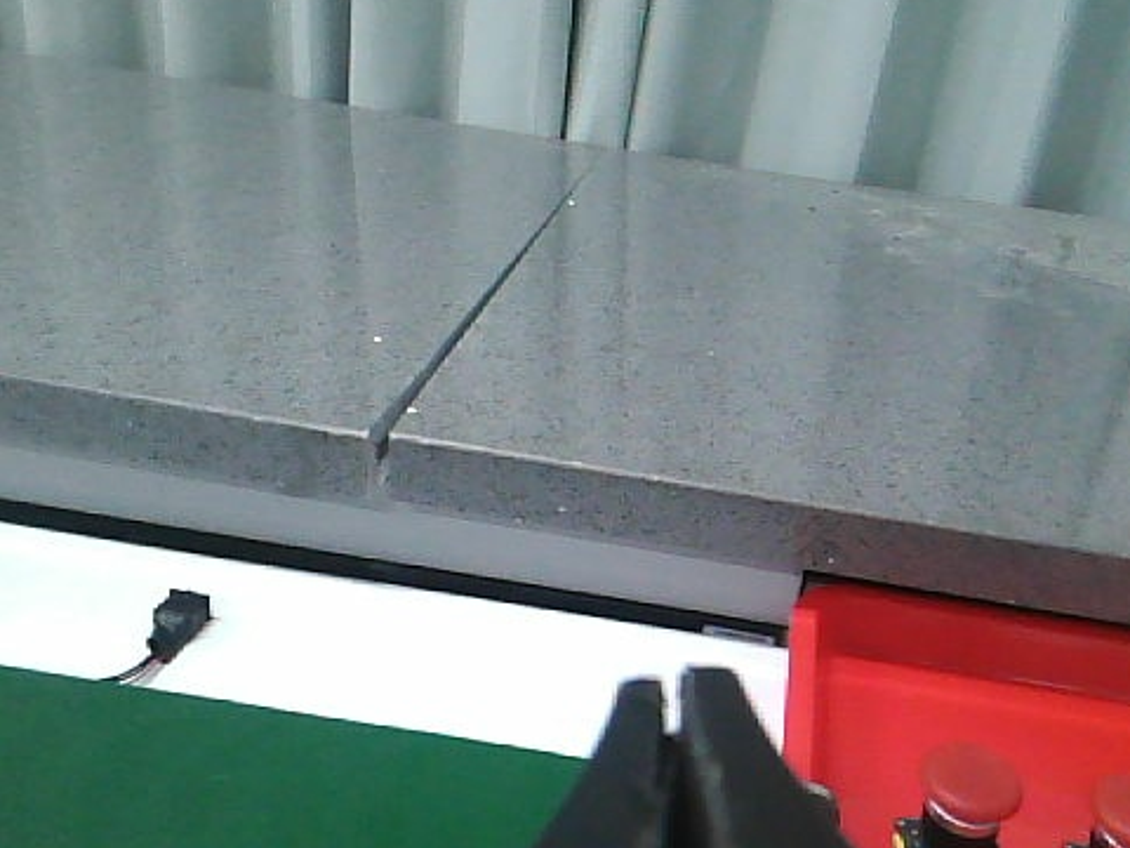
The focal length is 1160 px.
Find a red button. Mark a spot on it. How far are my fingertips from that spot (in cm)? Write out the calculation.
Where the fingertips would meet: at (698, 764), depth ≈ 11.7 cm
Red button: at (971, 780), depth ≈ 43.1 cm
Forward = object depth - fingertip depth = 43.1 - 11.7 = 31.4 cm
Right of the fingertips ≈ 10.9 cm
Down from the fingertips ≈ 9.2 cm
Straight-line distance = √(forward² + right² + down²) = √(31.4² + 10.9² + 9.2²) = 34.5 cm
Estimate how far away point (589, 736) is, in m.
0.546
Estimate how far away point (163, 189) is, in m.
0.877
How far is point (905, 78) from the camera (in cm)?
112.4
